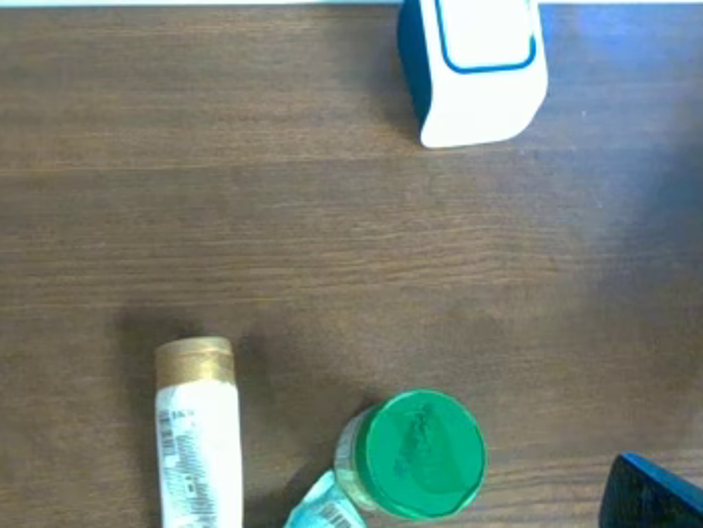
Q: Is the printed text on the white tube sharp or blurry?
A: Blurry
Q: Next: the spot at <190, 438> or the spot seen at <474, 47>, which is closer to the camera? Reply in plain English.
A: The spot at <190, 438> is the nearer one.
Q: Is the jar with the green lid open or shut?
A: Shut
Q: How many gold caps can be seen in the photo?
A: There is one gold cap.
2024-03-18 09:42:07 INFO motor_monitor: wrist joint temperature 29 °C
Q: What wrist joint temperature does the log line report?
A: 29 °C
